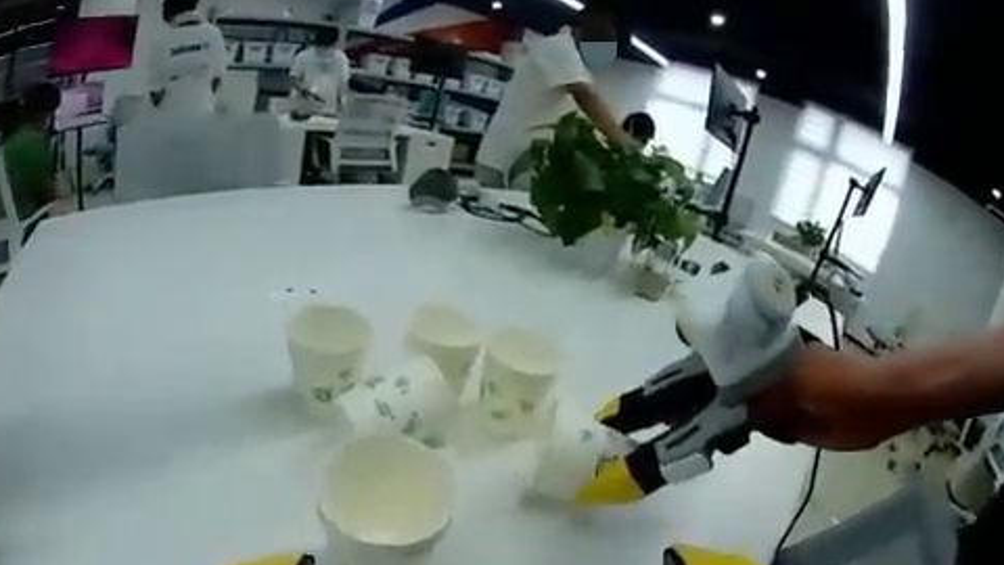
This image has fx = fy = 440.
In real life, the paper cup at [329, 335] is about 9.6 cm long.
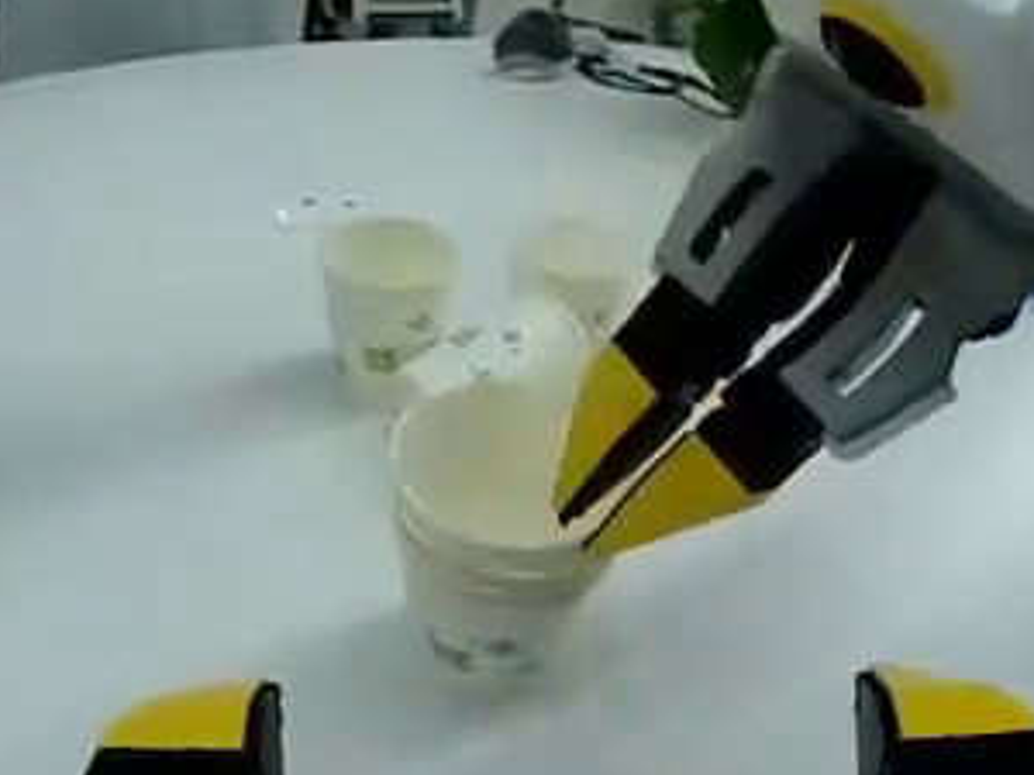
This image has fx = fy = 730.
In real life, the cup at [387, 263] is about 9.8 cm long.
